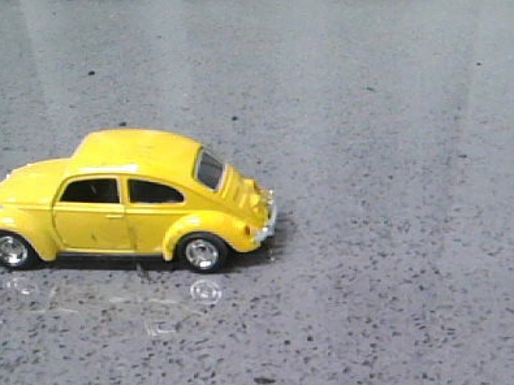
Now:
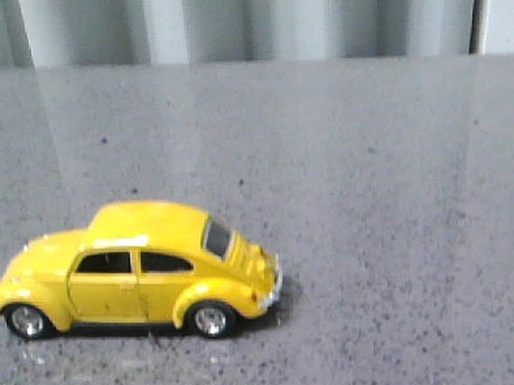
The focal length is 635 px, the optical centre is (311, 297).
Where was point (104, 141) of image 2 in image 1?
[91, 73]
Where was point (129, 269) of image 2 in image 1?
[117, 199]
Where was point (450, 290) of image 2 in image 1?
[449, 230]
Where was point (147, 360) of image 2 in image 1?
[136, 293]
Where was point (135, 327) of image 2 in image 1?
[124, 258]
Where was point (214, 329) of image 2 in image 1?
[205, 263]
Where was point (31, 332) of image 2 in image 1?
[15, 261]
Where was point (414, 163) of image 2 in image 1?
[414, 103]
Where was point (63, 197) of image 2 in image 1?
[48, 128]
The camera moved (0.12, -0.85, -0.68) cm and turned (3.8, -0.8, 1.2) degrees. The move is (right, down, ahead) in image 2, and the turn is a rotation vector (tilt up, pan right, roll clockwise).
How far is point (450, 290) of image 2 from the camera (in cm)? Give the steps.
Same point in image 1: (449, 230)
Lens distortion: small
With the camera's turn undone = (449, 230) rotated by (-3.8, 0.8, -1.2) degrees = (457, 269)
Disparity in y = 269 - 290 = -21 px
Pixels from centre = 269 - 297 = -28 px
Depth = (focal length · move down - pixels from centre · move ahead) / disparity = (635 · (-0.85) - (-28) · (-0.68)) / (-21) = (-539.75 - 19.04) / (-21) = -558.79 / (-21) = 26.6 cm
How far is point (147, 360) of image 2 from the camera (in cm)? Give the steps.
Same point in image 1: (136, 293)
Lens distortion: small
With the camera's turn undone = (136, 293) rotated by (-3.8, 0.8, -1.2) degrees = (146, 339)
Disparity in y = 339 - 360 = -21 px
Pixels from centre = 339 - 297 = 42 px
Depth = (focal length · move down - pixels from centre · move ahead) / disparity = (635 · (-0.85) - 42 · (-0.68)) / (-21) = (-539.75 - (-28.56)) / (-21) = -511.19 / (-21) = 24.3 cm
